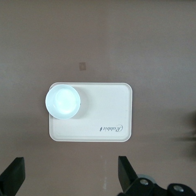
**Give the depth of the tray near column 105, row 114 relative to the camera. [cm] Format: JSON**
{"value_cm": 59.1}

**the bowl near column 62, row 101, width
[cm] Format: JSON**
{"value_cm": 11.9}

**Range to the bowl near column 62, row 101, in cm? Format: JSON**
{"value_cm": 57.5}

